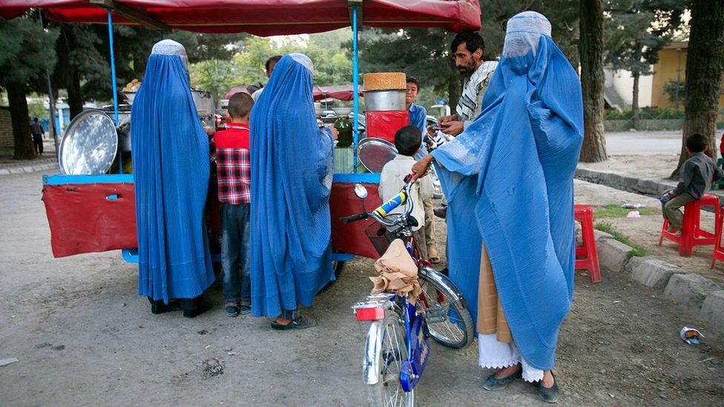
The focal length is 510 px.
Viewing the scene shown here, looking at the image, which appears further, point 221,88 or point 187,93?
point 221,88

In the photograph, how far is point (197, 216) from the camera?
11.6ft

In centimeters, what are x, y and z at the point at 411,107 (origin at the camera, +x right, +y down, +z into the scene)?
(55, -106, 568)

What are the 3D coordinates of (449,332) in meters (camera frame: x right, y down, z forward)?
(0.56, 0.83, 3.27)

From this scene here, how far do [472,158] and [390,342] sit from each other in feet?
3.16

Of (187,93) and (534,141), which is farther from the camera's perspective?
(187,93)

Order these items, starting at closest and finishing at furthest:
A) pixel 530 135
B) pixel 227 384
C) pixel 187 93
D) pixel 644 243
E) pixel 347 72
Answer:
1. pixel 530 135
2. pixel 227 384
3. pixel 187 93
4. pixel 644 243
5. pixel 347 72

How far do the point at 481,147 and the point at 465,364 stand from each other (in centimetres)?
132

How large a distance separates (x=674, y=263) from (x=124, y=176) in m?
4.69

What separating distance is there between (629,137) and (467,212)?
87.3ft

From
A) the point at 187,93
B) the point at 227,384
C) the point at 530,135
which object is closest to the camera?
the point at 530,135

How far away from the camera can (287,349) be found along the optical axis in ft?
10.6

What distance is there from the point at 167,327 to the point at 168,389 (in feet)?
3.01

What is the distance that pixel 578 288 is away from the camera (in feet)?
13.9

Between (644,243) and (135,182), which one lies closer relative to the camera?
(135,182)

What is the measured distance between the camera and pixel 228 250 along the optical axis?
3.62 m

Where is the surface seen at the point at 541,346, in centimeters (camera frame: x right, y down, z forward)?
(87, 69, 247)

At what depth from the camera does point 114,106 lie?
4031 millimetres

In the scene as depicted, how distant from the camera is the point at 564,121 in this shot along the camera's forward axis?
7.86 ft

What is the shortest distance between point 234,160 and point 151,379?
1.46 metres

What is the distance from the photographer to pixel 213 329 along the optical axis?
3547 mm

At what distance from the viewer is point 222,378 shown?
286 cm

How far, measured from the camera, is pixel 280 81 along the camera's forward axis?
321cm
